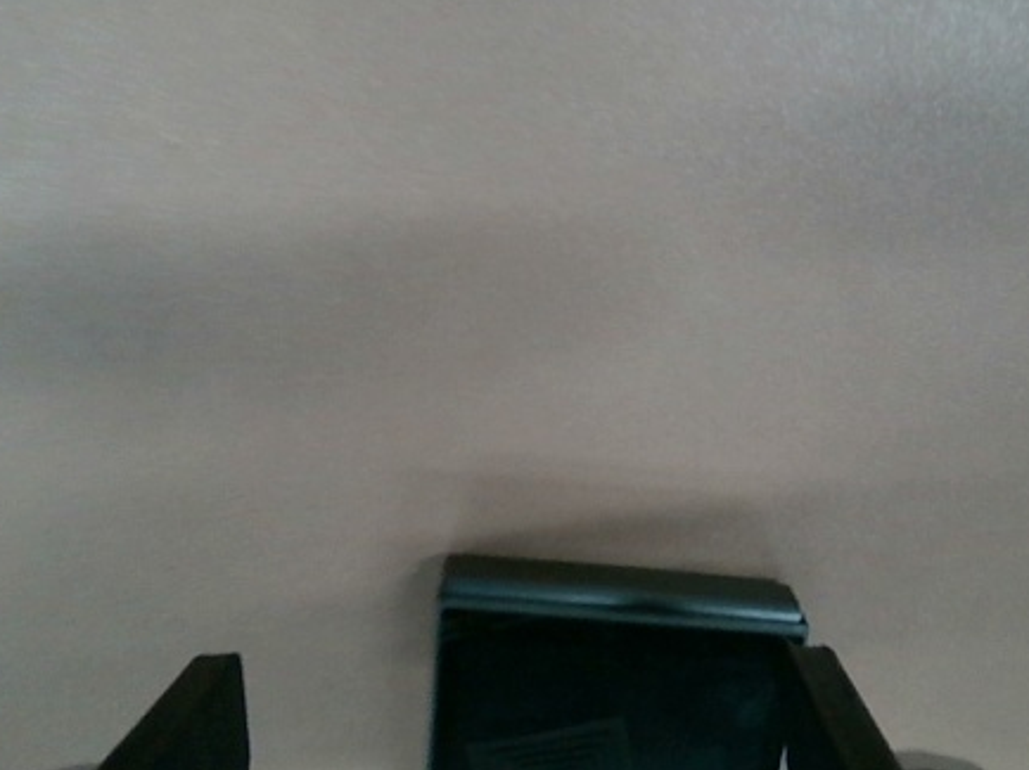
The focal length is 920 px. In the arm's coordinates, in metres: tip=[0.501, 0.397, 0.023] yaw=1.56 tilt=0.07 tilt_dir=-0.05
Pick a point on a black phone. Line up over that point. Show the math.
Black phone: at (610, 730)
Spot straight below the gripper: (517, 666)
Offset right in the picture ≈ 0.016 m
Offset up in the picture ≈ -0.012 m
Picture right, in the arm's axes = (cos(yaw), sin(yaw)) = (cos(1.56), sin(1.56)) = (0.011, 1.000)
Picture up, in the arm's axes = (-sin(yaw), cos(yaw)) = (-1.000, 0.011)
Move = offset right * picture right + offset up * picture up = 0.016 * (0.011, 1.000) + (-0.012) * (-1.000, 0.011) = (0.012, 0.016) m
Target = tip + move = (0.501, 0.397) + (0.012, 0.016) = (0.513, 0.413) m
Distance to move = sqrt(0.012^2 + 0.016^2) = 0.02000 m
Lined up to begin with (within 0.02 m)? 0.02000 >= 0.02, so no
